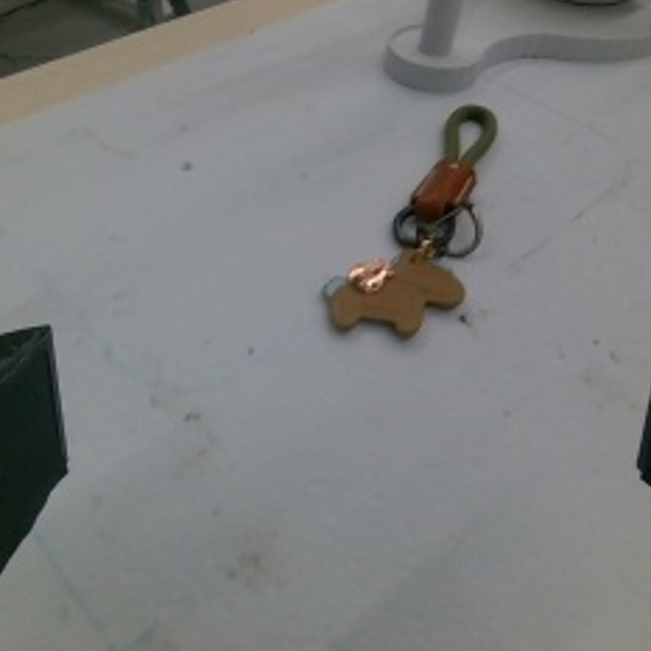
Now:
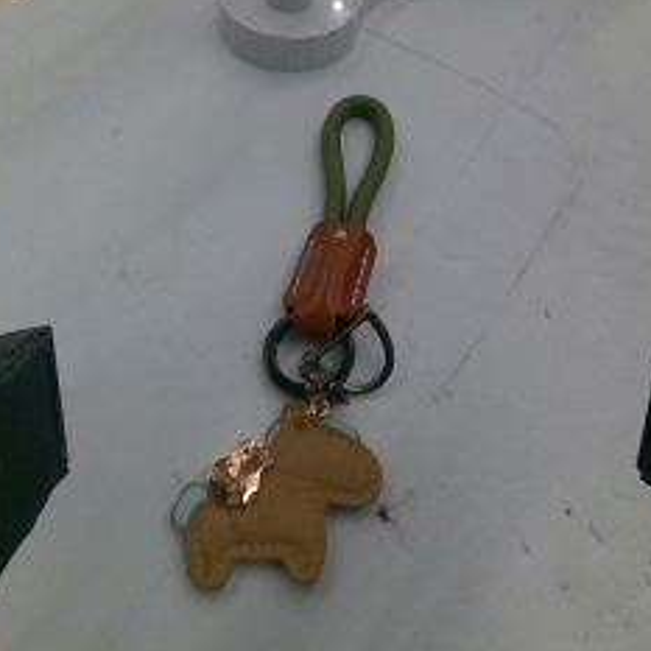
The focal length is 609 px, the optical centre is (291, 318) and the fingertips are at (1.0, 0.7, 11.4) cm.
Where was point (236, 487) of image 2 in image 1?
[367, 279]
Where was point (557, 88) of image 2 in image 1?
[621, 124]
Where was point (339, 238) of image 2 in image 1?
[453, 168]
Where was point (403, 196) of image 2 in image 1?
[499, 165]
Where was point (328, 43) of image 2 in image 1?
[457, 76]
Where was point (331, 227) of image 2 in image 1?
[448, 162]
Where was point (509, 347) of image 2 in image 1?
[564, 251]
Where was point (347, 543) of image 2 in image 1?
[436, 327]
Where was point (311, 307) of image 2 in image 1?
[429, 199]
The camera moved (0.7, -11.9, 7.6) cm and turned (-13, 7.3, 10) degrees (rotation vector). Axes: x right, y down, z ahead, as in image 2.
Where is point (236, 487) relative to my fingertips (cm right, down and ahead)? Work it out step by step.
Match in image 1: (367, 279)
Lens distortion: small
With the camera's turn undone = (367, 279) rotated by (13, -7.3, -10) degrees = (270, 131)
Disparity in y = 131 - 487 = -356 px
Pixels from centre = 131 - 318 = -187 px
Depth = (focal length * move down - pixels from centre * move ahead) / disparity = (609 * (-11.9) - (-187) * 7.6) / (-356) = (-7247.1 - (-1421.2)) / (-356) = -5825.9 / (-356) = 16.4 cm
Right of the camera = (x - centre x) * depth / focal length = (236 - 291) * 16.4 / 609 = -1.5 cm
Down from the camera = (y - centre y) * depth / focal length = (487 - 318) * 16.4 / 609 = 4.6 cm
From the fingertips = (right, down, depth) - fingertips = (-1.5, 4.6, 16.4) - (1.0, 0.7, 11.4) = (-2.5, 3.9, 5.0) cm
Would closing now pinch that exact spot? no
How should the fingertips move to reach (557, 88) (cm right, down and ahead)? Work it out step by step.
Match in image 1: (621, 124)
Lens distortion: small
With the camera's turn undone = (621, 124) rotated by (13, -7.3, -10) degrees = (505, -79)
Disparity in y = -79 - 88 = -167 px
Pixels from centre = -79 - 318 = -397 px
Depth = (focal length * move down - pixels from centre * move ahead) / disparity = (609 * (-11.9) - (-397) * 7.6) / (-167) = (-7247.1 - (-3017.2)) / (-167) = -4229.9 / (-167) = 25.3 cm
Right of the camera ~ 11.2 cm
Down from the camera ~ -9.7 cm
From the fingertips = (right, down, depth) - fingertips = (11.2, -9.7, 25.3) - (1.0, 0.7, 11.4) = (10.2, -10.4, 13.9) cm
Would closing now pinch that exact spot? no
